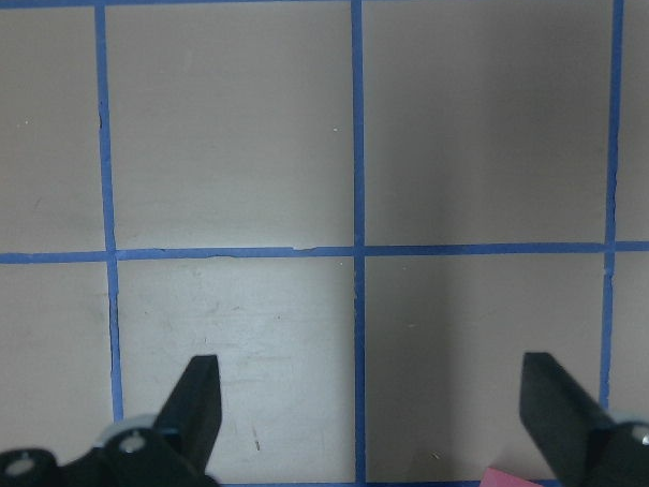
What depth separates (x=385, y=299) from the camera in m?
0.486

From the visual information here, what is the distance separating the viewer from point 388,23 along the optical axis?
481mm

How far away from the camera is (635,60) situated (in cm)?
47.9

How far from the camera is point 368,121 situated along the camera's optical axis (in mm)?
483

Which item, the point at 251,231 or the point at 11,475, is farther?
the point at 251,231

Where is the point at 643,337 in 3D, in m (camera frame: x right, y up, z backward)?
(0.311, -0.092, -0.479)

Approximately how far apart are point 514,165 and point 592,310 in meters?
0.161

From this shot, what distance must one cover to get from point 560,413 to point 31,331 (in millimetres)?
512

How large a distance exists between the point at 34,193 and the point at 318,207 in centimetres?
27.9

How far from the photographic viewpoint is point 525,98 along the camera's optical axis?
481 mm

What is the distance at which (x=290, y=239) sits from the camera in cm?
48.6

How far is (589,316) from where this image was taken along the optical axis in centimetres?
48.1

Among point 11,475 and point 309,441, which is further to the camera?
point 309,441

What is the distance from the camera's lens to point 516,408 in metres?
0.488

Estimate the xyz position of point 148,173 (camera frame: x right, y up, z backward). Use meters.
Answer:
(-0.172, 0.069, -0.488)

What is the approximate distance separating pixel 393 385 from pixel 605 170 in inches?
11.65

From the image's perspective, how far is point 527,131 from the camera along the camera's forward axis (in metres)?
0.481

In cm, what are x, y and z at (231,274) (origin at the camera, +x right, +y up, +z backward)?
(-9.2, -3.0, -48.9)

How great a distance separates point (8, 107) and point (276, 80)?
265 mm

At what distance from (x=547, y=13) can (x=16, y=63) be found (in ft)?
1.708

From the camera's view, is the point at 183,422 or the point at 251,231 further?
the point at 251,231
